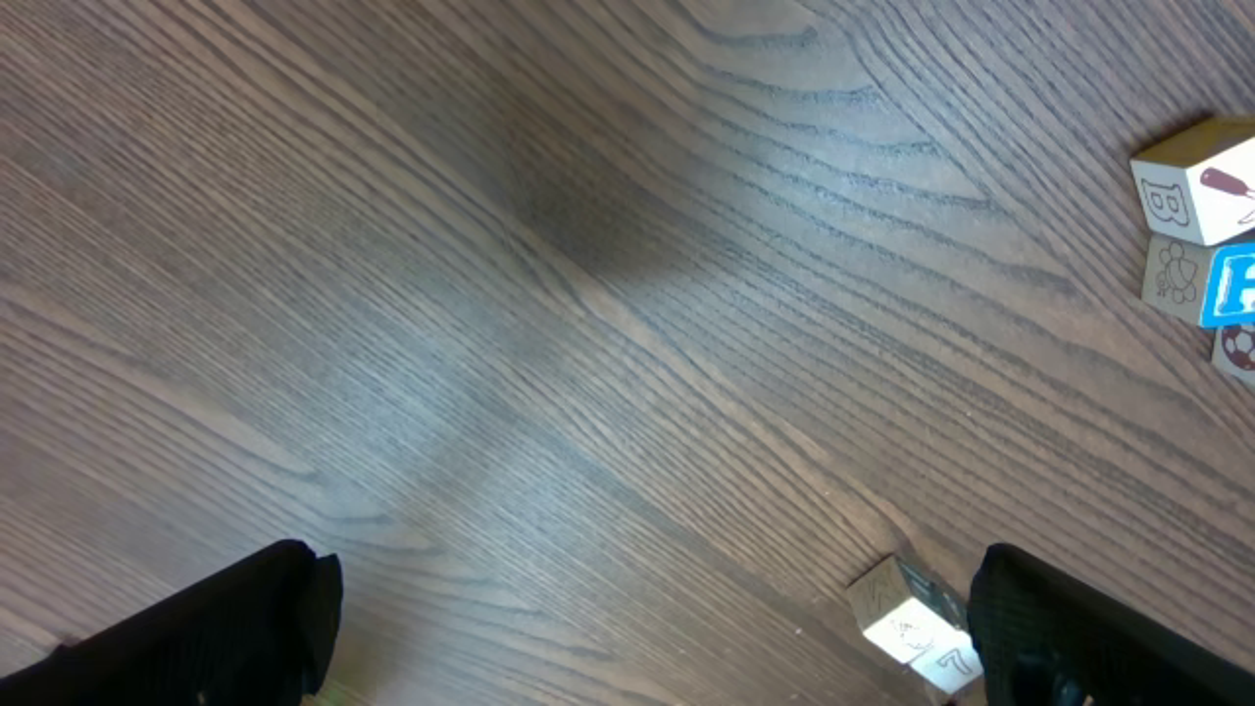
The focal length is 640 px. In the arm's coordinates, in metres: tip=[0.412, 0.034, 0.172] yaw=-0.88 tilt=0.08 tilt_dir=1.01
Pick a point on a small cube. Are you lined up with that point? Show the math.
Small cube: at (1197, 169)
Going straight down, the gripper lands at: (639, 274)
Offset right in the picture: about 0.181 m
Offset up in the picture: about 0.048 m
Picture right, in the arm's axes = (cos(yaw), sin(yaw)) = (cos(-0.88), sin(-0.88)) = (0.637, -0.771)
Picture up, in the arm's axes = (-sin(yaw), cos(yaw)) = (0.771, 0.637)
Move = offset right * picture right + offset up * picture up = 0.181 * (0.637, -0.771) + 0.048 * (0.771, 0.637) = (0.152, -0.109) m
Target = tip + move = (0.412, 0.034) + (0.152, -0.109) = (0.564, -0.075) m
Length of the move = sqrt(0.152^2 + (-0.109)^2) = 0.187 m
Lined up (within 0.02 m)? 0.187 >= 0.02, so no
